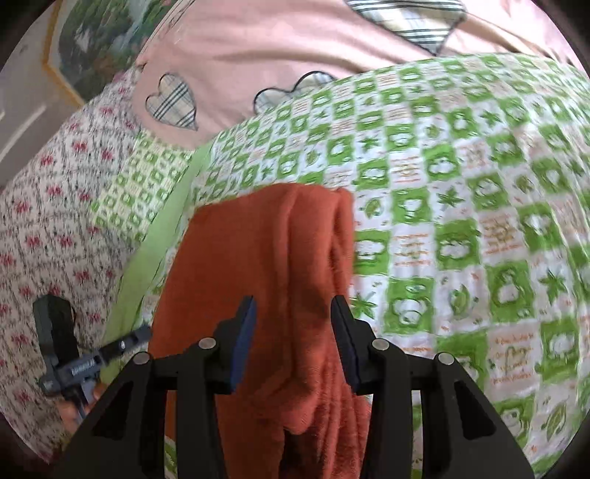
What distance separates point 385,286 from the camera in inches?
6.45

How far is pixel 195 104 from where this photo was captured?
44.9 cm

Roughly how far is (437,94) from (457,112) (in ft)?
0.163

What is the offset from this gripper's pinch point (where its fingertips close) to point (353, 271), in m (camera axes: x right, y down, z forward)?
(0.049, -0.014, 0.054)

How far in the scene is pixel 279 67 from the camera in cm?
33.4

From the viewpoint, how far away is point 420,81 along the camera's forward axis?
0.744 feet

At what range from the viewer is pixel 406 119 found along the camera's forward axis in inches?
8.75

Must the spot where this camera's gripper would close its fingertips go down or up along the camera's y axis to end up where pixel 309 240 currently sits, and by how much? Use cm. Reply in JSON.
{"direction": "up", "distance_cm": 3.9}

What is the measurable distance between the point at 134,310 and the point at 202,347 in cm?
40.5

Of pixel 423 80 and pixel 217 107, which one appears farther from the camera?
pixel 217 107

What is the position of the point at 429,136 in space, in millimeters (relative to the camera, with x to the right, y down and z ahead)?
(153, -119, 198)

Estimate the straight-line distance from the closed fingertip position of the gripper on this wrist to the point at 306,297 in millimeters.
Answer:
18

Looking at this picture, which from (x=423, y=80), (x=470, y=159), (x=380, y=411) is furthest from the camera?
(x=423, y=80)

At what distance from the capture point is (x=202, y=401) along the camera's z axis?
0.050 m

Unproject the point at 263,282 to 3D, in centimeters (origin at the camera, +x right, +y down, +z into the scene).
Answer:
(-2.2, 2.8, 16.6)

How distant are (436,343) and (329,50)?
0.435 meters

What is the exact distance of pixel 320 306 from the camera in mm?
138

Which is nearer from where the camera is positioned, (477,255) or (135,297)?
(477,255)

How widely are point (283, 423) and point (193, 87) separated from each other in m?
0.598

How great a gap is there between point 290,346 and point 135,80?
936 millimetres

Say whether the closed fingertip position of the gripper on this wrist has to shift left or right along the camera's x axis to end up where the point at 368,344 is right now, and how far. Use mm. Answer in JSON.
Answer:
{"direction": "right", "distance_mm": 28}

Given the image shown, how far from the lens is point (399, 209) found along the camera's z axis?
191 millimetres

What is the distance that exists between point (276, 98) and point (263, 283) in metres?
0.409

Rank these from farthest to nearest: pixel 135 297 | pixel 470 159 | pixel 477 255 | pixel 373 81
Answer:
pixel 135 297 > pixel 373 81 > pixel 470 159 > pixel 477 255

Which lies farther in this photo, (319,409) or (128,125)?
(128,125)

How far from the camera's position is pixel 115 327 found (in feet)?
1.199

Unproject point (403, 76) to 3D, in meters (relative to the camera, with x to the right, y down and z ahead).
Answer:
(0.172, -0.259, 0.248)
